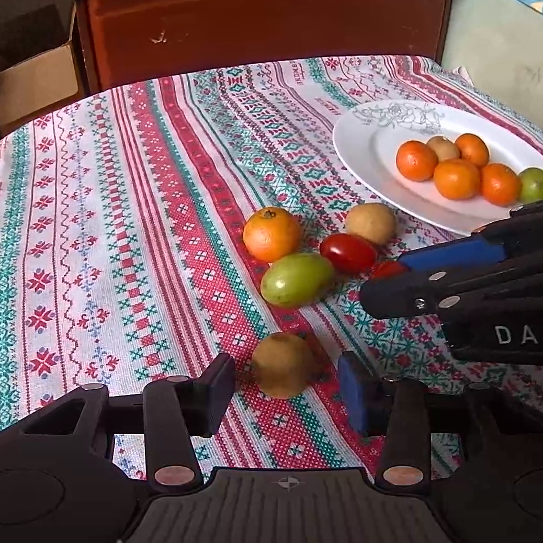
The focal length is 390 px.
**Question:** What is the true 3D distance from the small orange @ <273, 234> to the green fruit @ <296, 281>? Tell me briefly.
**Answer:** Roughly 0.03 m.

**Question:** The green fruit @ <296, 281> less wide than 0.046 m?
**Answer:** yes

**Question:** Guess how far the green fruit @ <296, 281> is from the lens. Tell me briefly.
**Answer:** 0.19 m, roughly.

